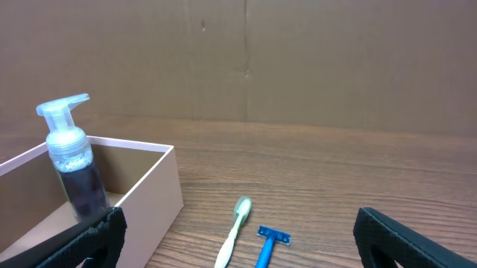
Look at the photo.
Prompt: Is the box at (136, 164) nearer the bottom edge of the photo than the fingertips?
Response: No.

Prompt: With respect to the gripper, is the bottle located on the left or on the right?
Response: Relative to the end effector, the bottle falls on the left.

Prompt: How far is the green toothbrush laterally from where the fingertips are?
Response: The left/right gap between the gripper fingers and the green toothbrush measures 0.009 m right.

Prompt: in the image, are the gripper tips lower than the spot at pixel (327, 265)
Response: No.

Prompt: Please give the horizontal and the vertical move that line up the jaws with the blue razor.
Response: To center the blue razor on the tool axis, the gripper moves 0.048 m right and 0.168 m down.

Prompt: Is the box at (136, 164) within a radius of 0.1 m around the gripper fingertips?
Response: No.

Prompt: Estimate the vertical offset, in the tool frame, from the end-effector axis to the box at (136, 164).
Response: The up/down offset of the box at (136, 164) from the tool axis, in the gripper's frame, is 0.113 m down.

